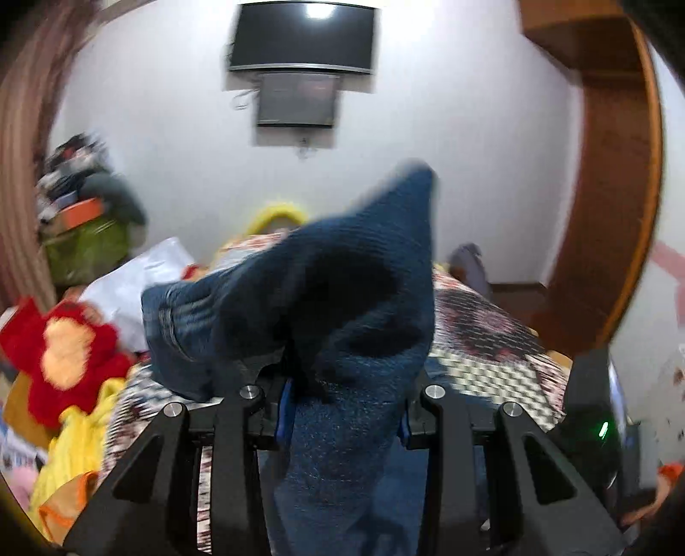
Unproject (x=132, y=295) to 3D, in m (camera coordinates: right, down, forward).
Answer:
(-0.575, 0.056, 0.543)

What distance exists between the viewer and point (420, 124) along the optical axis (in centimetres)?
122.9

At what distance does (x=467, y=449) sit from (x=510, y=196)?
1909 millimetres

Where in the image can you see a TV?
(300, 38)

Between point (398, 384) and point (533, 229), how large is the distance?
215.7cm

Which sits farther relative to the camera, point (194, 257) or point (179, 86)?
point (194, 257)

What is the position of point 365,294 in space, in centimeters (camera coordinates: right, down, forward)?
(0.6, 0.5, 7.0)

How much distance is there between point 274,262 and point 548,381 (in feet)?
1.631

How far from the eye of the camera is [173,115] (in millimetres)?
1001

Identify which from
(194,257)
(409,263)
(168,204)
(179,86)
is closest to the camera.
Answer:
(409,263)

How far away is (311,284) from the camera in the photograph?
0.231 ft

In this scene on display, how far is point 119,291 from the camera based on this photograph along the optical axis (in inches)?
21.04

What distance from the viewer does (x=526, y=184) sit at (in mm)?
1454

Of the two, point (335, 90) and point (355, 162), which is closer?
point (335, 90)

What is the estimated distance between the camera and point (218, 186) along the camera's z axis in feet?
4.081

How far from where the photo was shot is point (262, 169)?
1.245 metres

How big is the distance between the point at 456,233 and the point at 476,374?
4.511 ft

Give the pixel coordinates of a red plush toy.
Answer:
[64,355]

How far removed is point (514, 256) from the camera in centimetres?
171.6

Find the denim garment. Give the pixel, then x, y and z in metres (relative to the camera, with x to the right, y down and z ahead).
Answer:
[342,299], at (0.000, 0.007, 0.072)
